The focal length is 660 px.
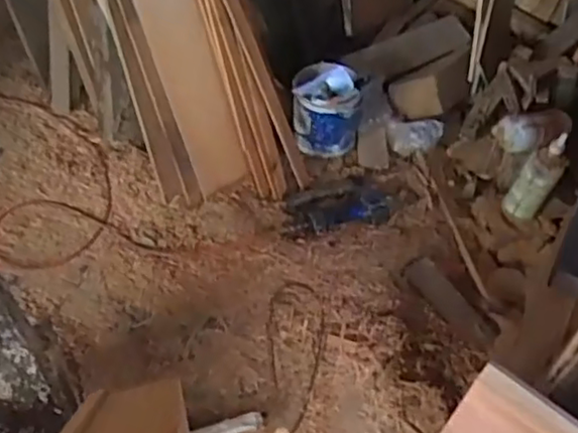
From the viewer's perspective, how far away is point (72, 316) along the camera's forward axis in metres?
1.60

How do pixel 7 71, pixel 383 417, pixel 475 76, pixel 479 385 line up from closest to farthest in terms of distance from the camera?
pixel 479 385, pixel 383 417, pixel 475 76, pixel 7 71

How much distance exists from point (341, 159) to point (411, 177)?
0.21 m

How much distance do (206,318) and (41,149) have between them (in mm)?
763

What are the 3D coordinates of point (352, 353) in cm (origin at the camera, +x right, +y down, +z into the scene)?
(14.4, 31.3, 150.9)

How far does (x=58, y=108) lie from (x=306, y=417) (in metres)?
1.22

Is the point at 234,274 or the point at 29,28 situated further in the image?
the point at 29,28

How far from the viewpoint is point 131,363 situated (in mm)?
1529

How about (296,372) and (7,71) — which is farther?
(7,71)

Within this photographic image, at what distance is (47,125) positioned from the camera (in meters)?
1.99

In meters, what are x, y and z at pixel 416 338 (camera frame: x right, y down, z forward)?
(0.292, 0.282, 1.532)

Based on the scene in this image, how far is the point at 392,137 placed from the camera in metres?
1.95

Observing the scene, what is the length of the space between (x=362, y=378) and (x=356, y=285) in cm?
23.9

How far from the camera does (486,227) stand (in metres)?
1.69

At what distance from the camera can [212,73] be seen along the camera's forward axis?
1704 millimetres

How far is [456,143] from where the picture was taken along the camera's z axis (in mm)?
1921

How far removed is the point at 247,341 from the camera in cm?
155.8

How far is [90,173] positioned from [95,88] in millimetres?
247

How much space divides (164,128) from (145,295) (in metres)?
0.44

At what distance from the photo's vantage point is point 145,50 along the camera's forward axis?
5.406 feet

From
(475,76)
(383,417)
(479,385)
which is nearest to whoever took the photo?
(479,385)

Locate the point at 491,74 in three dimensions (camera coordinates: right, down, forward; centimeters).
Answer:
(60.4, -42.6, 199.7)

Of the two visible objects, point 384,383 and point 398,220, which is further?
point 398,220
